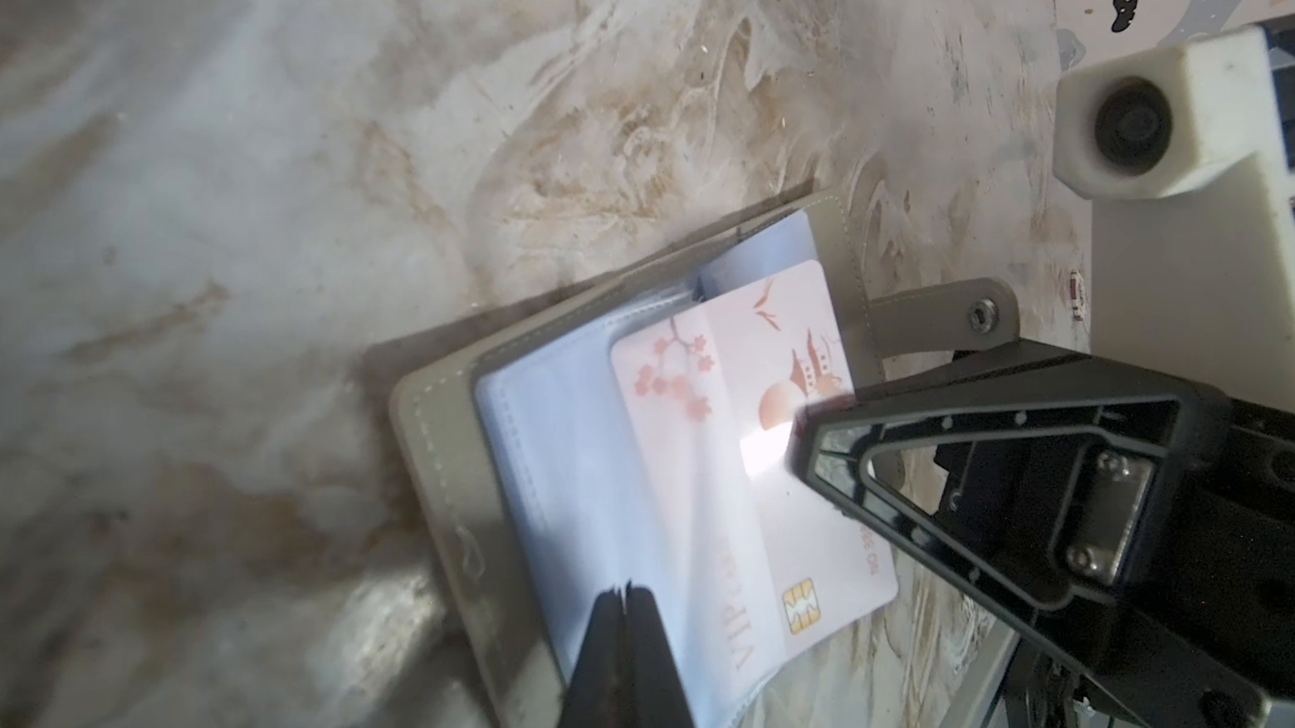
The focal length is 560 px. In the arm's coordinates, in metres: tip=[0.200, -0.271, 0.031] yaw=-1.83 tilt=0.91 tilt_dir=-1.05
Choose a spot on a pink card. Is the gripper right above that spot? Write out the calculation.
Pink card: pixel (733, 371)
Spot straight below the gripper: (566, 607)
Gap right in the image: about 0.039 m
Gap up in the image: about 0.041 m
Image right, in the arm's axes = (cos(yaw), sin(yaw)) = (cos(-1.83), sin(-1.83)) = (-0.256, -0.967)
Image up, in the arm's axes = (-sin(yaw), cos(yaw)) = (0.967, -0.256)
Move = gap right * image right + gap up * image up = 0.039 * (-0.256, -0.967) + 0.041 * (0.967, -0.256) = (0.030, -0.048) m
Goal = tip + move = (0.200, -0.271) + (0.030, -0.048) = (0.230, -0.319) m
Length of the move = sqrt(0.030^2 + (-0.048)^2) = 0.057 m
Lined up (within 0.02 m)? 0.057 >= 0.02, so no
